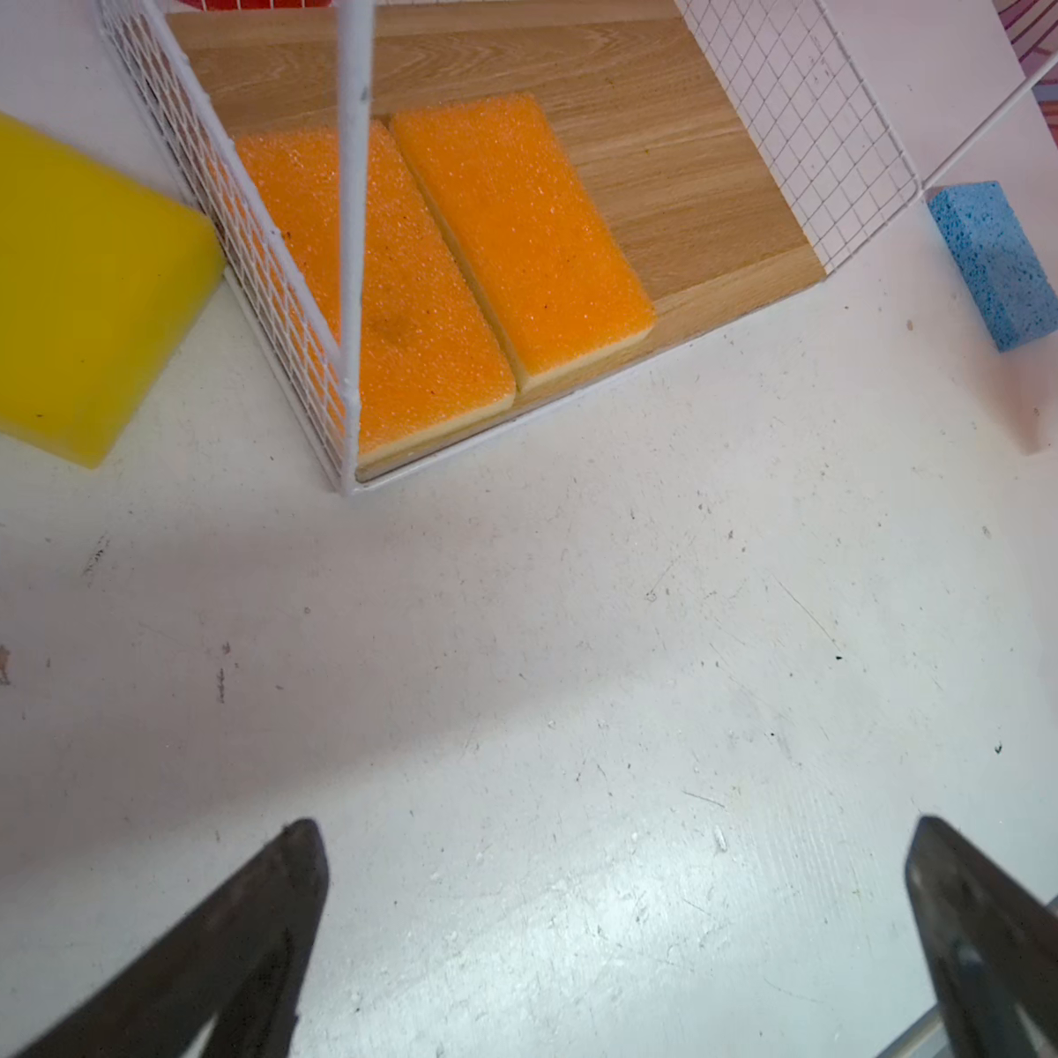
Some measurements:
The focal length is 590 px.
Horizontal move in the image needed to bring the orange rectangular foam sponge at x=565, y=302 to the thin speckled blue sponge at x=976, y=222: right.
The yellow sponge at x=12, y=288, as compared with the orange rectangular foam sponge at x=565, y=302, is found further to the left in the image.
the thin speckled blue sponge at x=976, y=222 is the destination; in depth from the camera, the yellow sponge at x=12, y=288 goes farther
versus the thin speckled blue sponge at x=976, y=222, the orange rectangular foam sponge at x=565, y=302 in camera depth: closer
